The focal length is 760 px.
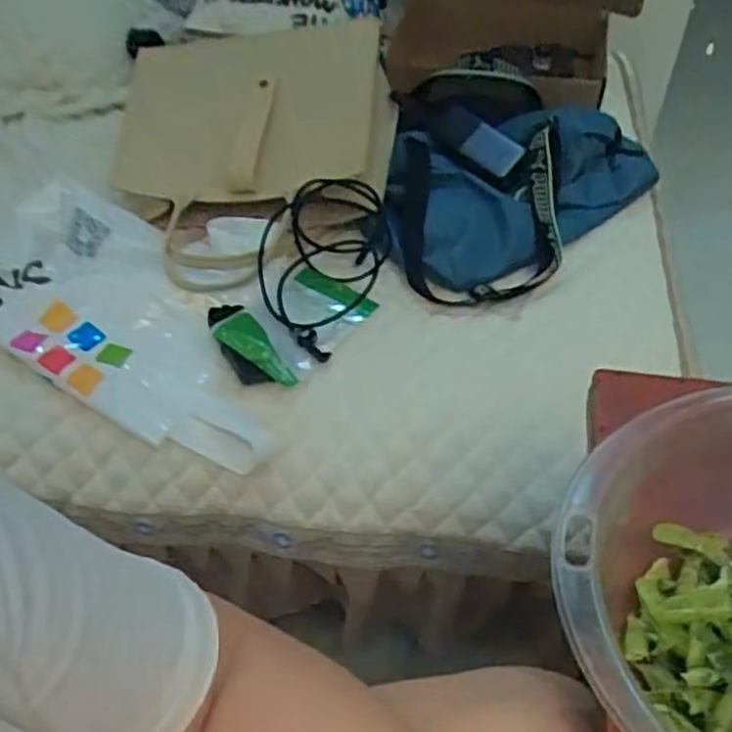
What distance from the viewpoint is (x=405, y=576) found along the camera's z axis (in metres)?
0.817

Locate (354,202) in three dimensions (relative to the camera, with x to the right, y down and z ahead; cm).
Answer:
(-1.3, -18.6, 86.5)

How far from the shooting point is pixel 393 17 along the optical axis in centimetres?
124.0

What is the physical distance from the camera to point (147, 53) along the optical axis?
1088 mm

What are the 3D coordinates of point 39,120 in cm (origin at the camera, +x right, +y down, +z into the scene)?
(-50.1, -37.6, 116.7)

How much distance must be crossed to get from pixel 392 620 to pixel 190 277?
1.447ft

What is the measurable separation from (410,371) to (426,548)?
0.184m

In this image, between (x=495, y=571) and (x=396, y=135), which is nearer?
(x=495, y=571)

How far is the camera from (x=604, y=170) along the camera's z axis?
38.54 inches

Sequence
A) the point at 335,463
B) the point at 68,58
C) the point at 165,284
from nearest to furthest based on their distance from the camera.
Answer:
the point at 335,463 < the point at 165,284 < the point at 68,58

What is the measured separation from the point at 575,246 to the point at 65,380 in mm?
614

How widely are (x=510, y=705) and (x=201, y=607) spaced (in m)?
0.172

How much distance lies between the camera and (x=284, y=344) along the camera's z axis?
822 millimetres

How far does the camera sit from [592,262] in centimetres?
92.1

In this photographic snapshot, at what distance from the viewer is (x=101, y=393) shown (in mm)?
791

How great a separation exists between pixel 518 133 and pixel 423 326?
0.985 feet

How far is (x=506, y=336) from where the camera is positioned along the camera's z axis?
83.9 centimetres

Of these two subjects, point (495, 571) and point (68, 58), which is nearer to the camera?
point (495, 571)

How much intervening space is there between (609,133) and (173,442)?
0.664 m

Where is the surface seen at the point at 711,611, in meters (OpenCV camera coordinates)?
(0.166, 0.118, 0.366)

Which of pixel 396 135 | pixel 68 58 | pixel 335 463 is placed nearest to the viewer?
pixel 335 463

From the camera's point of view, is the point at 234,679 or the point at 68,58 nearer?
the point at 234,679

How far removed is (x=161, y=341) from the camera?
83.5 cm
